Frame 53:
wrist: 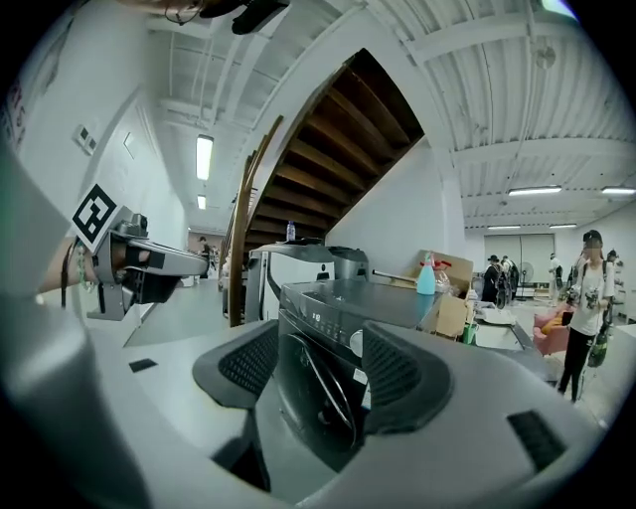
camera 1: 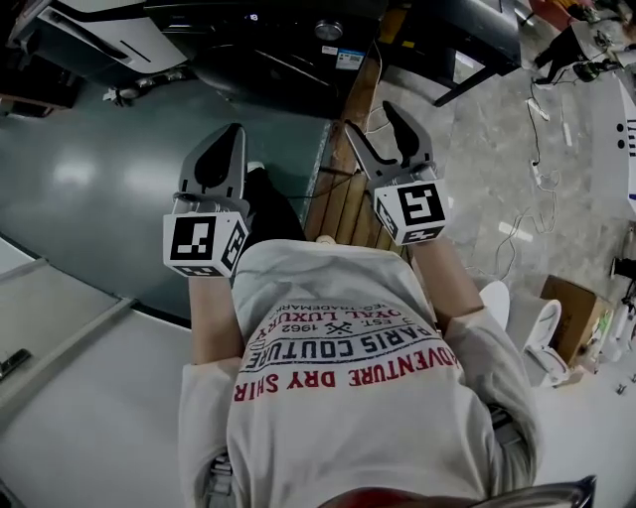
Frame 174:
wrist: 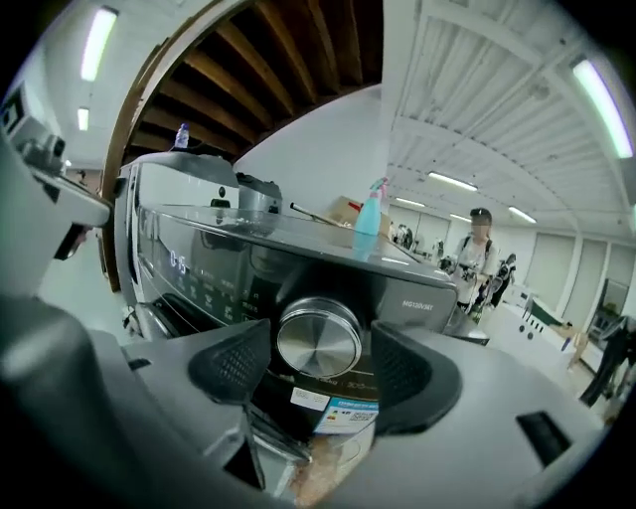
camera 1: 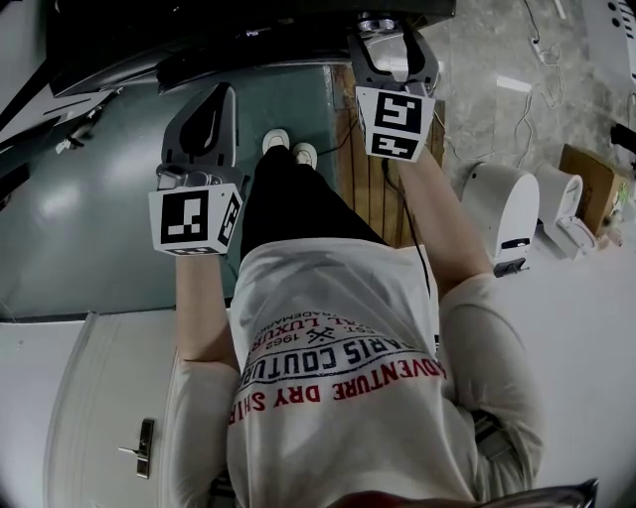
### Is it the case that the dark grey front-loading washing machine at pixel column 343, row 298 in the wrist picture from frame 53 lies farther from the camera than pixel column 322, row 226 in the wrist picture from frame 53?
no

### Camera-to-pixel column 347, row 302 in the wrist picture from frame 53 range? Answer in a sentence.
That's 46 cm.

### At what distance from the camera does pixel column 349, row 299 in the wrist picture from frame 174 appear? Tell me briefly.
Looks like 11 cm.

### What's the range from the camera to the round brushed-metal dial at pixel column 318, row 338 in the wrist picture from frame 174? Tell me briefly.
9 cm, roughly.

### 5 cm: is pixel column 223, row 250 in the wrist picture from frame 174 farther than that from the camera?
yes

